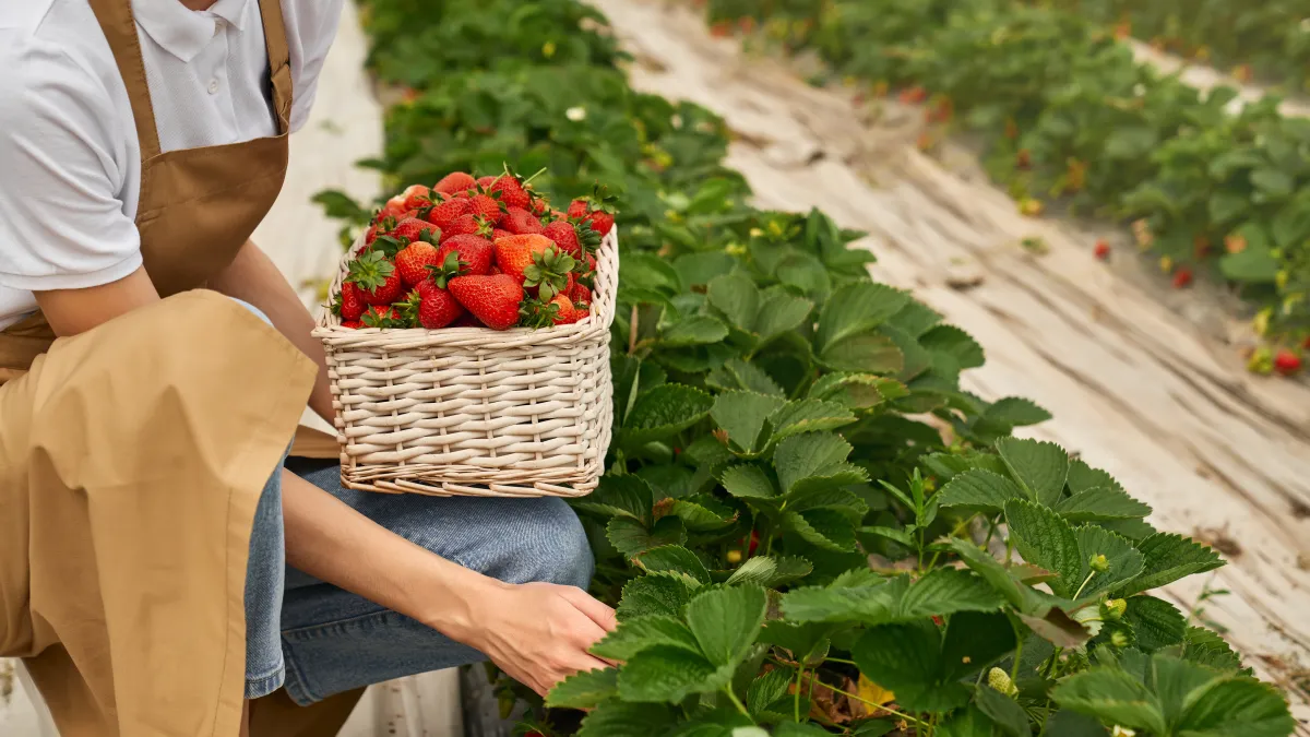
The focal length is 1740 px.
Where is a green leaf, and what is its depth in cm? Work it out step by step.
Pixel: (909, 666)
Edges: (865, 632), (963, 704)
Size in the image = sqrt((963 - 865)^2 + (704 - 632)^2) = 122 px
True size ≈ 9.7 cm
Distance = focal length * true size / size in the image = 1740 * 9.7 / 122 = 138.3 cm
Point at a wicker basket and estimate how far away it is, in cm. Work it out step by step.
Pixel: (476, 402)
Edges: (336, 415), (611, 389)
Size in the image = sqrt((611 - 336)^2 + (415 - 389)^2) = 276 px
True size ≈ 24.5 cm
Distance = focal length * true size / size in the image = 1740 * 24.5 / 276 = 154.5 cm
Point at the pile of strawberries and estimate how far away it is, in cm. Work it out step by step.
Pixel: (476, 259)
Edges: (345, 280), (611, 227)
Size in the image = sqrt((611 - 345)^2 + (280 - 227)^2) = 271 px
True size ≈ 24.5 cm
Distance = focal length * true size / size in the image = 1740 * 24.5 / 271 = 157.3 cm
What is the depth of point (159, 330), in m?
1.40
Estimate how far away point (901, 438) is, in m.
2.08
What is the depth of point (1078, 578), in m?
1.50
